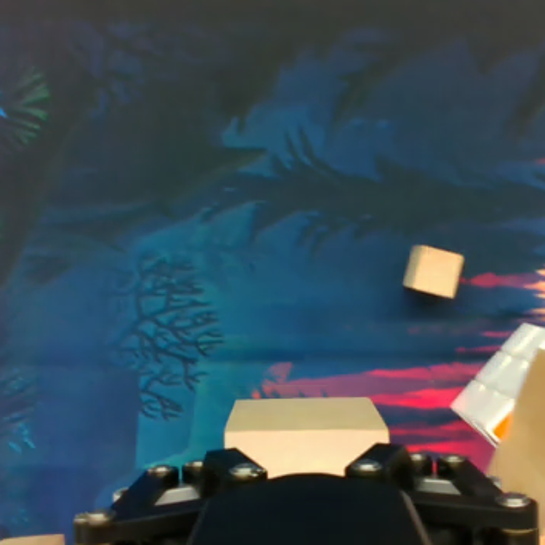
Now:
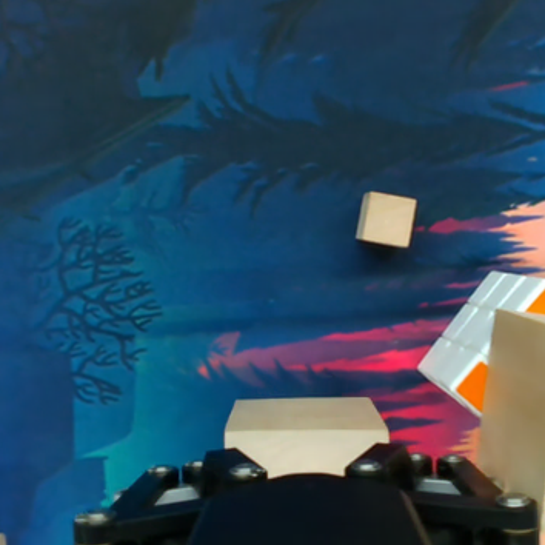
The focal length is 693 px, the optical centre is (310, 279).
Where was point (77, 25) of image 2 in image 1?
[171, 79]
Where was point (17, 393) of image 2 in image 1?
[88, 405]
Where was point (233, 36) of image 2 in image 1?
[308, 98]
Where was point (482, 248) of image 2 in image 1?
[517, 302]
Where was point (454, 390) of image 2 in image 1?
[487, 429]
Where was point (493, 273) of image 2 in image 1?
[524, 325]
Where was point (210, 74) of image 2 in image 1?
[285, 131]
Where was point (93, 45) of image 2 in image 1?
[183, 98]
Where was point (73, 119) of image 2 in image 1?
[160, 162]
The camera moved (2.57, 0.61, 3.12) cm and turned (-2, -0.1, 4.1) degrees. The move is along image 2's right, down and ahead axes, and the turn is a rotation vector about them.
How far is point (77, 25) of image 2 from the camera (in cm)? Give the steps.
In image 1: (171, 79)
Lens distortion: small
With the camera's turn undone = (171, 79) rotated by (2, 0.1, -4.1) degrees = (156, 63)
Shift in x = 156 - 77 = 79 px
Pixels from centre = 156 - 310 = -154 px
Depth = (focal length · move right - pixels from centre · move ahead) / shift = (693 · 2.57 - (-154) · 3.12) / 79 = (1781.01 - (-480.48)) / 79 = 2261.49 / 79 = 28.6 cm
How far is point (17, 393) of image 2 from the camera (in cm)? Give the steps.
In image 1: (88, 405)
Lens distortion: small
With the camera's turn undone = (88, 405) rotated by (2, 0.1, -4.1) degrees = (99, 395)
Shift in x = 99 - 17 = 82 px
Pixels from centre = 99 - 310 = -211 px
Depth = (focal length · move right - pixels from centre · move ahead) / shift = (693 · 2.57 - (-211) · 3.12) / 82 = (1781.01 - (-658.32)) / 82 = 2439.33 / 82 = 29.7 cm
